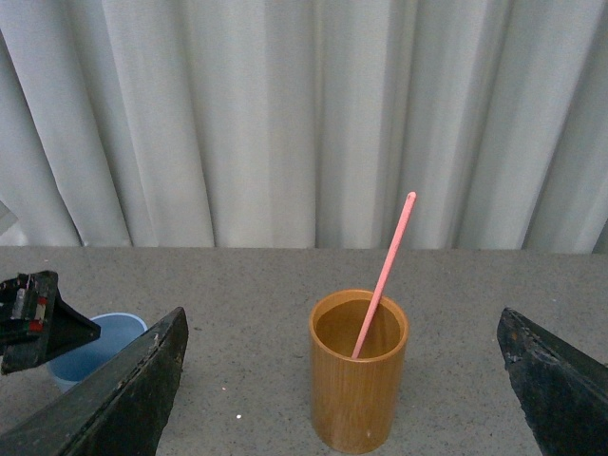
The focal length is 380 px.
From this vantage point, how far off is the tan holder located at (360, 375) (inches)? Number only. 11.1
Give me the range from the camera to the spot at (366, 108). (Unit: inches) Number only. 20.9
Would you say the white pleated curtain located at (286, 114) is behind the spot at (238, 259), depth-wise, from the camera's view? No.
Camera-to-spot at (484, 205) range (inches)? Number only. 24.7
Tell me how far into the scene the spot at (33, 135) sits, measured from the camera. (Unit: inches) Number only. 21.6
